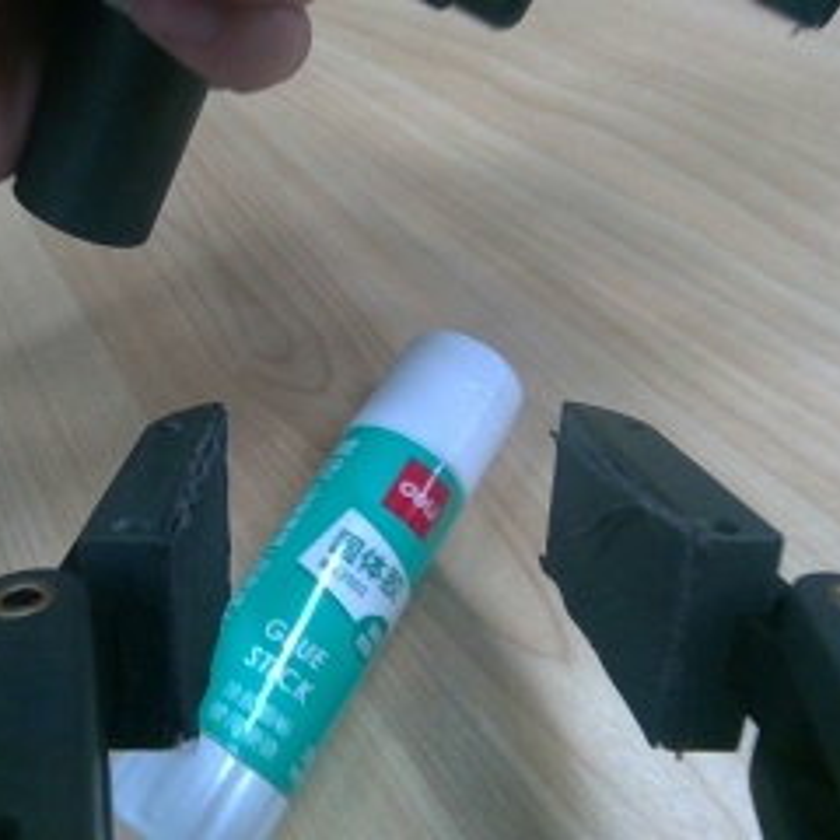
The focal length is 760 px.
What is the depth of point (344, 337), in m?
0.181
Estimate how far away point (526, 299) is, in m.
0.179
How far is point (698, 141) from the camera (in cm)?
20.7
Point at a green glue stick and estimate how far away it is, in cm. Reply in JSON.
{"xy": [327, 593], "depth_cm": 11.5}
